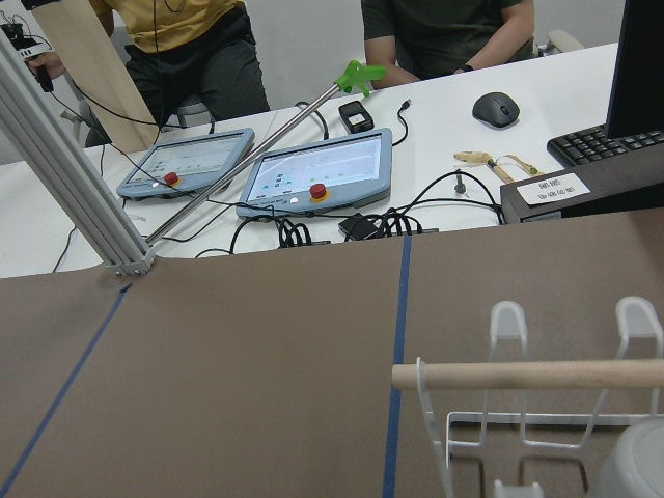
How far back from the lens is point [453, 42]?
A) 1.369 meters
B) 0.876 meters
-> A
How much distance separates the camera from point [359, 470]?
A) 0.403 meters
B) 0.218 meters
-> A
What's the length of the vector from point [236, 145] to point [359, 470]?
A) 0.318 meters
B) 0.854 meters
C) 0.521 meters
D) 0.194 meters
-> B
What's the camera depth reading for point [263, 94]?
A) 0.358 meters
B) 0.937 meters
C) 0.580 meters
D) 1.516 meters
-> D
